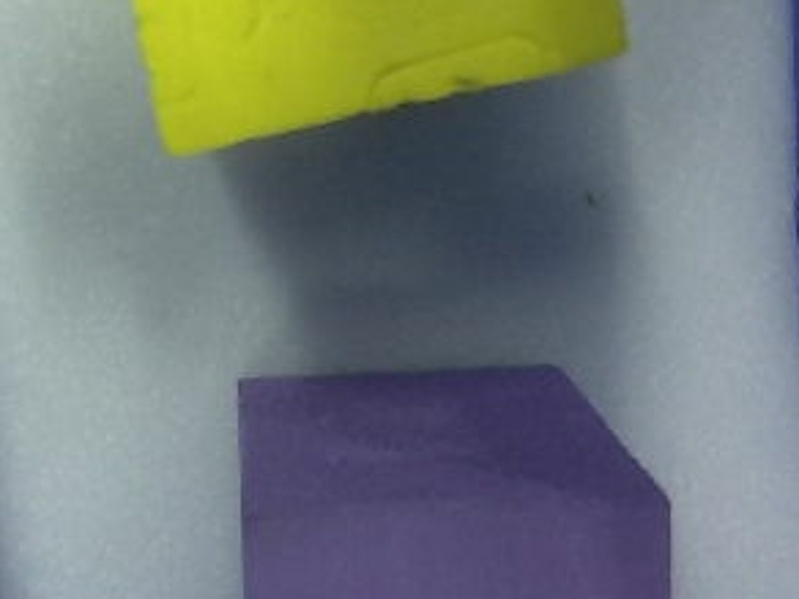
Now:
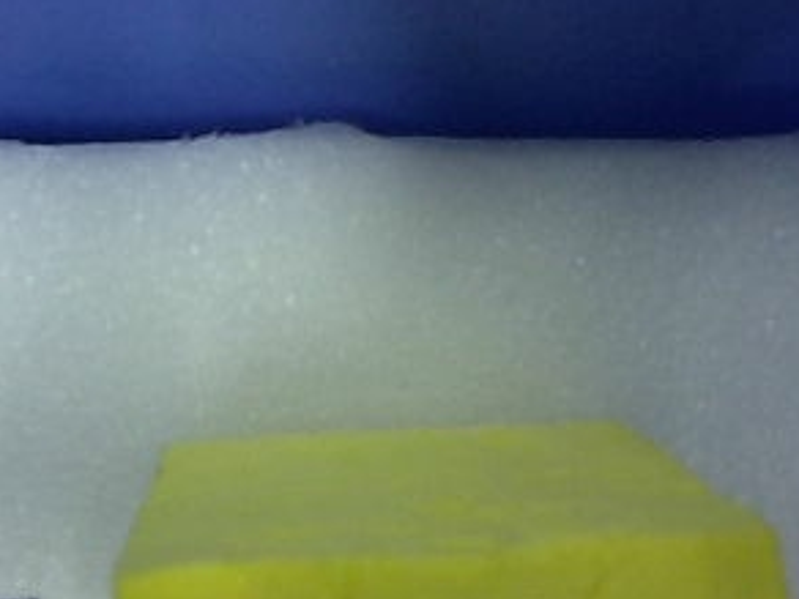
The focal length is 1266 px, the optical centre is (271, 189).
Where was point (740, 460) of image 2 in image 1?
out of view
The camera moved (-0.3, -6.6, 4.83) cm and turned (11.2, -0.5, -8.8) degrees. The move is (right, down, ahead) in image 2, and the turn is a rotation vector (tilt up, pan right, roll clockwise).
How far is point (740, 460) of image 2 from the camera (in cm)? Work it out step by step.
Same point in image 1: out of view, so can't triangulate
Estimated depth ~ 17.4 cm
